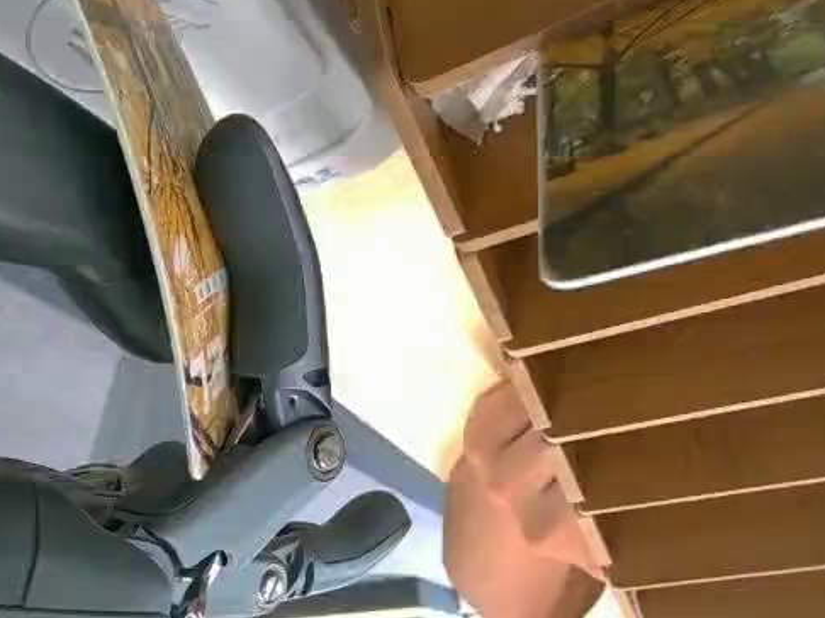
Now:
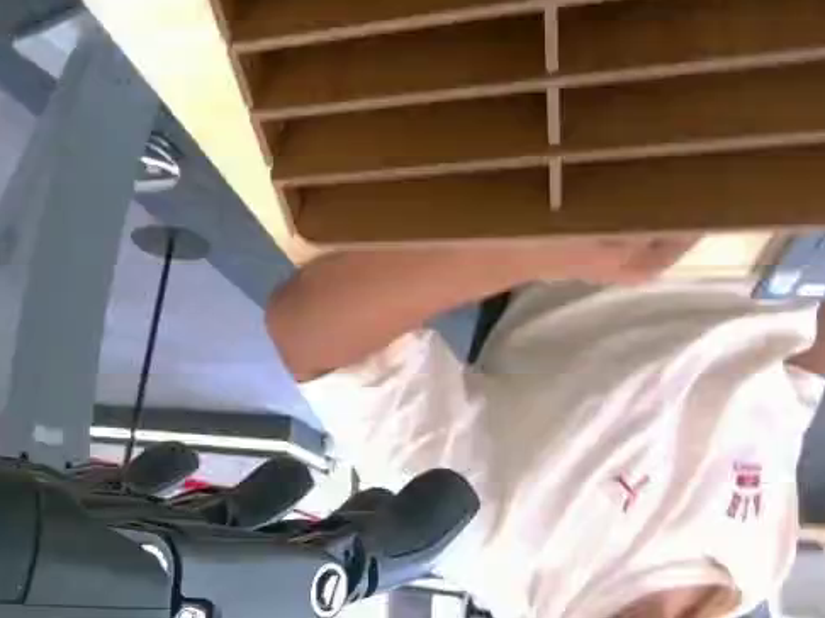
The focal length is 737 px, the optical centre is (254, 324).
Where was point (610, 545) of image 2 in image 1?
out of view
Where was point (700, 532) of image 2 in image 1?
out of view
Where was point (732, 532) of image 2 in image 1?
out of view
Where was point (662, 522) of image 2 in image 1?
out of view
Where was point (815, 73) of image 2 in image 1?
out of view
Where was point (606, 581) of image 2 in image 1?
out of view
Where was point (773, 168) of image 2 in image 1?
out of view
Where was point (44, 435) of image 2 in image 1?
out of view
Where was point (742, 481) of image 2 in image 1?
out of view
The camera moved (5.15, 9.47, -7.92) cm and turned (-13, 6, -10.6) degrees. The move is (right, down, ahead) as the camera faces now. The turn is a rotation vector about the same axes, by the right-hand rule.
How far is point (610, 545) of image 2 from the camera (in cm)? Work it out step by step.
Same point in image 1: out of view, so can't triangulate
Depth by eye ≈ 72.6 cm
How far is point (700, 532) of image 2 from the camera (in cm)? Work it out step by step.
Same point in image 1: out of view, so can't triangulate
Depth by eye ≈ 75.4 cm
